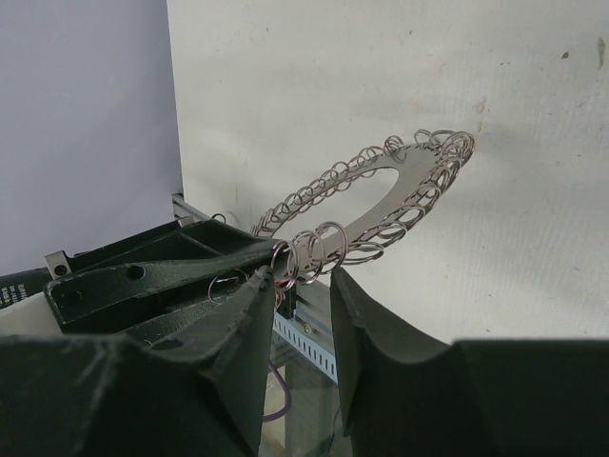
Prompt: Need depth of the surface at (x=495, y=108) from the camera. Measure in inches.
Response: ~9.6 in.

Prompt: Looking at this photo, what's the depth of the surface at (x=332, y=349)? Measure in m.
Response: ~0.449 m.

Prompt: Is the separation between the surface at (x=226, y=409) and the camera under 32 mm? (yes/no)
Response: No.

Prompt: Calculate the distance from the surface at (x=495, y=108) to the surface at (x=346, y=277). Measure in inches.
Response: ~7.3 in.

